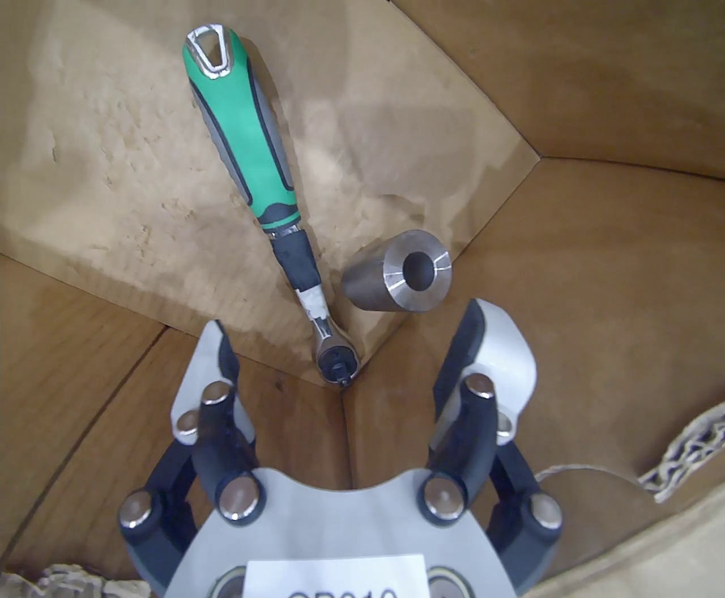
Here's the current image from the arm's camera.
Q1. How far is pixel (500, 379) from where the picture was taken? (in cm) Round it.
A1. ~8 centimeters

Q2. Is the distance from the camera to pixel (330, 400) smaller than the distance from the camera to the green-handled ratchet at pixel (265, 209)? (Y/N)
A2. N

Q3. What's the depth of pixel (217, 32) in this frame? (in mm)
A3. ~109 millimeters

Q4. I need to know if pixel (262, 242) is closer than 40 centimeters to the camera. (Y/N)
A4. Y

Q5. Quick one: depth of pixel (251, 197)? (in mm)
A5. ~144 millimeters

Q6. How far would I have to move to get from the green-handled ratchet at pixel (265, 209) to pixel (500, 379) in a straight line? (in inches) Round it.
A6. ~5 inches

